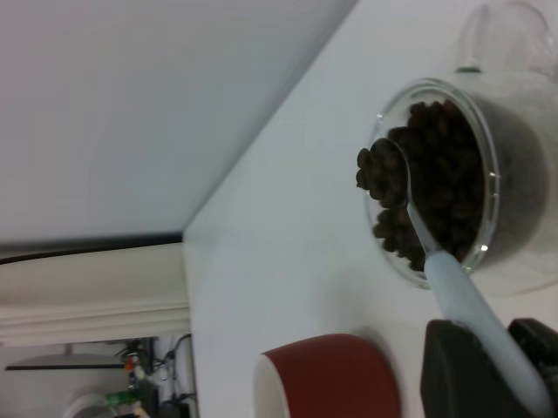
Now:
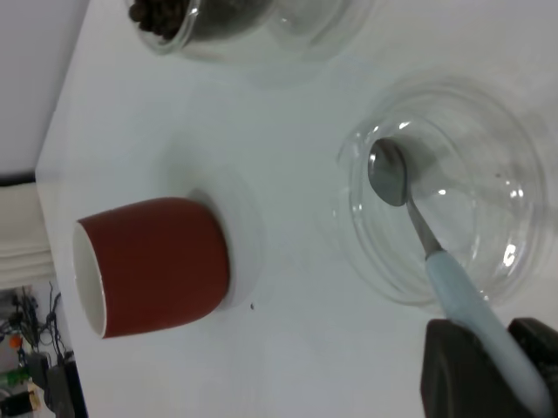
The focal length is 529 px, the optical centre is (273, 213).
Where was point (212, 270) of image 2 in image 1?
[382, 416]
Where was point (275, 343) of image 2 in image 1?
out of view
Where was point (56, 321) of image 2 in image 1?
[175, 361]
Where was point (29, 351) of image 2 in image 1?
[141, 377]
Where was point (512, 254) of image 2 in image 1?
out of view
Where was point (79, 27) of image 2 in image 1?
[253, 132]
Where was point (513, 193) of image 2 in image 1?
out of view
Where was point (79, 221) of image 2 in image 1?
[265, 353]
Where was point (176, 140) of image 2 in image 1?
[348, 271]
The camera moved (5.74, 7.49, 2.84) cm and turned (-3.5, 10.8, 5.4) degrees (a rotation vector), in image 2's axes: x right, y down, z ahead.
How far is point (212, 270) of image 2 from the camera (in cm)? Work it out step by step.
Match in image 1: (382, 416)
Lens distortion: small
Without the rotation = (382, 416) rotated by (3.5, -10.8, -5.4) degrees = (296, 369)
Shift in y = 369 - 270 = 99 px
Pixels from centre = 369 - 213 = 156 px
Depth = (focal length × move down - pixels from centre × move ahead) / shift = (529 × 7.49 - 156 × 2.84) / 99 = (3962.21 - 443.04) / 99 = 3519.17 / 99 = 35.5 cm
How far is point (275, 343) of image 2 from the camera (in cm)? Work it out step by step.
Match in image 1: out of view, so can't triangulate
Estimated depth ≈ 33.5 cm
